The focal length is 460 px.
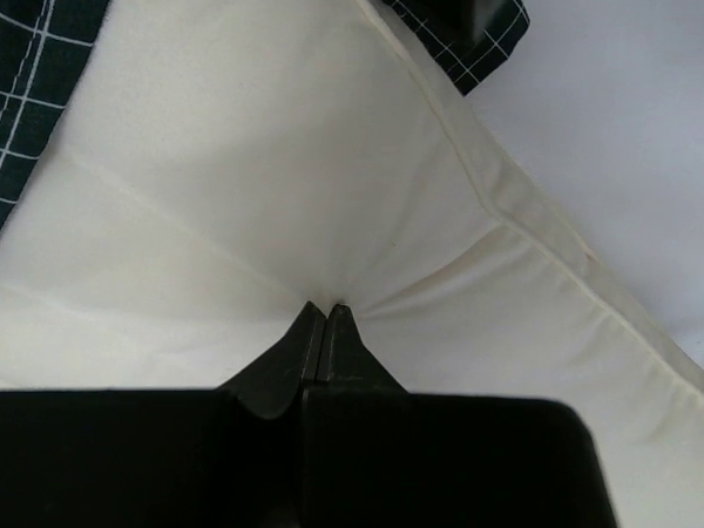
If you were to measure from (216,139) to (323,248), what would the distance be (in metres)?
0.061

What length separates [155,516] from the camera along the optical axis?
2.9 cm

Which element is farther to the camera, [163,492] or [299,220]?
[299,220]

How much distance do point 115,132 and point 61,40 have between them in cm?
3.3

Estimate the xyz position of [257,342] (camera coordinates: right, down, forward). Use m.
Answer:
(-0.042, 0.035, 0.207)

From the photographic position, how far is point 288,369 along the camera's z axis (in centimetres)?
8.9

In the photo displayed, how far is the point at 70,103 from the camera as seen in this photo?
0.526ft

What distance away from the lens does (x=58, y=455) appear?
0.031m

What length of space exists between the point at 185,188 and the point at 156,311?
57mm

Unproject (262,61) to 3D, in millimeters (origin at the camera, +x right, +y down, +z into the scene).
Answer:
(-32, -72, 162)

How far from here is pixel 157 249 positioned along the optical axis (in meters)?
0.185

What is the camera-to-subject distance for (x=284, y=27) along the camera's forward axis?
0.526ft

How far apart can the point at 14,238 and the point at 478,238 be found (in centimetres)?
19.4

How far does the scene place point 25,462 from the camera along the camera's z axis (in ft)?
0.101

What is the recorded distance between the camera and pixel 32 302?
0.190 metres

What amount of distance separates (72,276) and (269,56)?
119 millimetres

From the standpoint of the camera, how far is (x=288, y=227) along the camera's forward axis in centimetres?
18.8

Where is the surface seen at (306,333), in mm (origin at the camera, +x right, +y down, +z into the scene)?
(-11, 17, 112)

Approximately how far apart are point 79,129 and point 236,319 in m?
0.095

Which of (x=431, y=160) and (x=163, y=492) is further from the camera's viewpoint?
(x=431, y=160)
